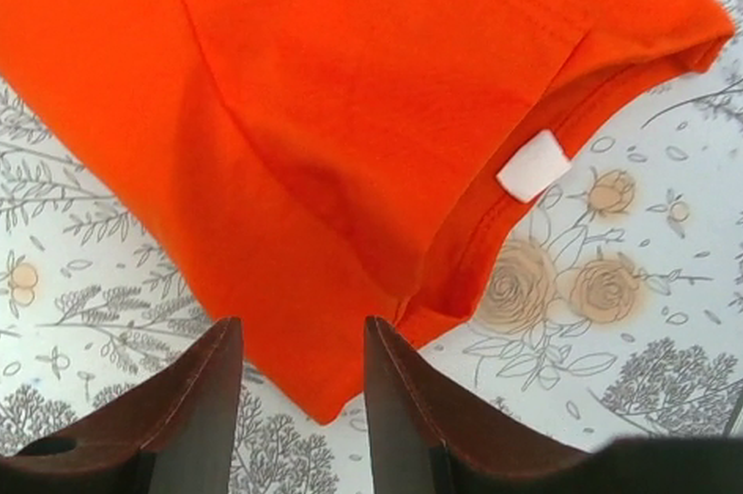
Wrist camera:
Projected onto the approach axis, the distance from the fingertips to the orange cloth at (301, 63) comes to 11.4 centimetres.
